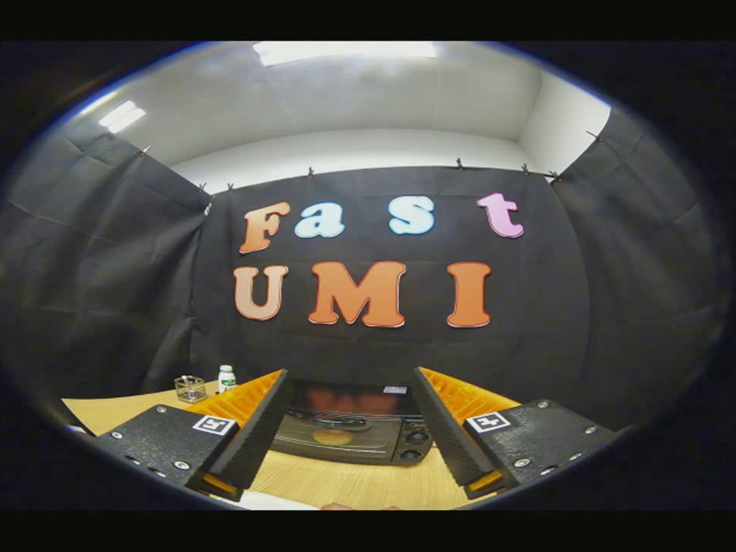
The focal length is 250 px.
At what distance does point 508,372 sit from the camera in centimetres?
63.0

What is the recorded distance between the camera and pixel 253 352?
82.5 cm

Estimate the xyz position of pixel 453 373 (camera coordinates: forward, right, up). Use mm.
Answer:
(661, 260, -383)

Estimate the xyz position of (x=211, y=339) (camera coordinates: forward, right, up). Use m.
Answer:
(0.883, -0.661, -0.346)

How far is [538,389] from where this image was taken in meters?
0.58

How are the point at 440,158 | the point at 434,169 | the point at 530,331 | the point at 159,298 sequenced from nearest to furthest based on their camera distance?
the point at 530,331 → the point at 159,298 → the point at 434,169 → the point at 440,158

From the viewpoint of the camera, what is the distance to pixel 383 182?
3.196ft

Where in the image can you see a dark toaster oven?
(349, 433)

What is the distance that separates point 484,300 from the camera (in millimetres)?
727

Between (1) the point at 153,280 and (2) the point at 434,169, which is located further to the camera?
(2) the point at 434,169

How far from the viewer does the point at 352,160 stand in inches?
77.14

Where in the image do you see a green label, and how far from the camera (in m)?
(227, 379), 0.473 m

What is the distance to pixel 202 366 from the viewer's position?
0.84 metres

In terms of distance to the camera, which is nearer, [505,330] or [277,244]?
[505,330]

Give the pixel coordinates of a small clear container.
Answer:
[190, 389]

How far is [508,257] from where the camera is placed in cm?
76.9

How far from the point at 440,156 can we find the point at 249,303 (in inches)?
89.40

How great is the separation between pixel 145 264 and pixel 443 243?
113.2 centimetres

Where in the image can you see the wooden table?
[346,482]

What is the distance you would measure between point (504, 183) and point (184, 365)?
5.822ft

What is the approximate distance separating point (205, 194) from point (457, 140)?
2.47m
